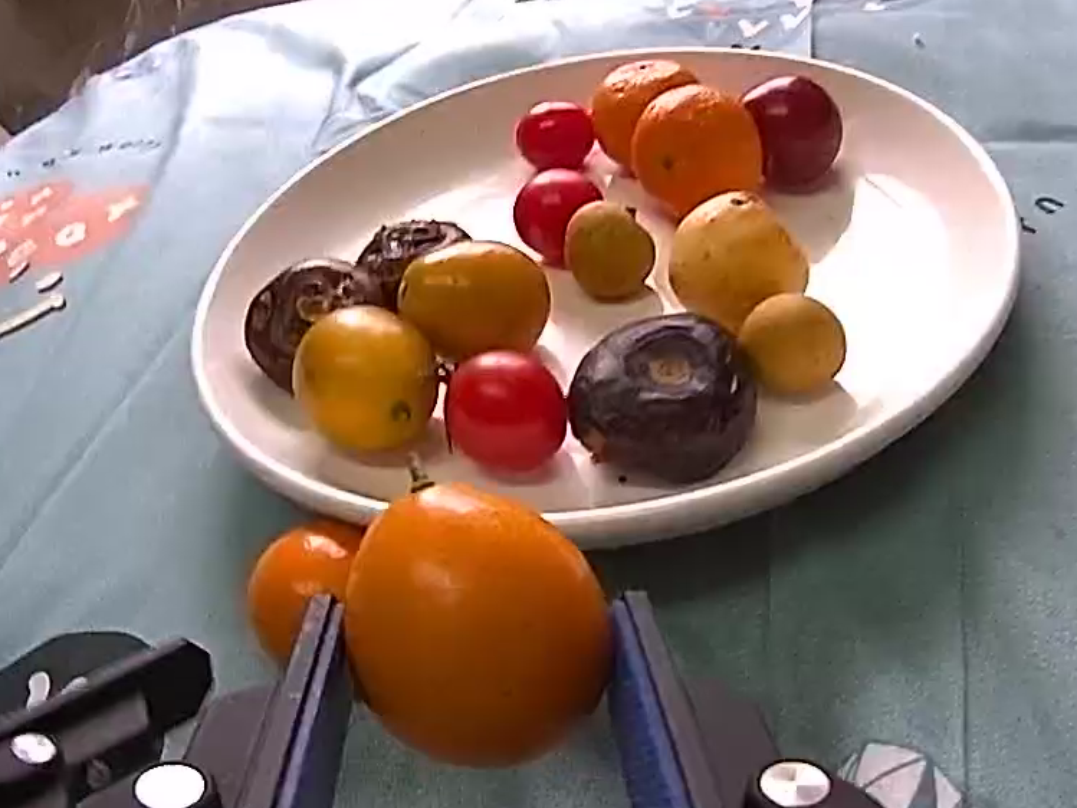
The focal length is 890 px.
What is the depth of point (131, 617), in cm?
22.8
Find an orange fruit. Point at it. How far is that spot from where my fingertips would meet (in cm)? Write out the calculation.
Where the fingertips would meet: at (494, 641), depth ≈ 12.9 cm
Orange fruit: at (480, 620), depth ≈ 10.6 cm
Ahead = object depth - fingertip depth = 10.6 - 12.9 = -2.3 cm
Right of the fingertips ≈ -0.2 cm
Down from the fingertips ≈ -0.9 cm
Total distance = √(ahead² + right² + down²) = √((-2.3)² + (-0.2)² + (-0.9)²) = 2.5 cm
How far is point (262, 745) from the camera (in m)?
0.085
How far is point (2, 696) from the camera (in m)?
0.216
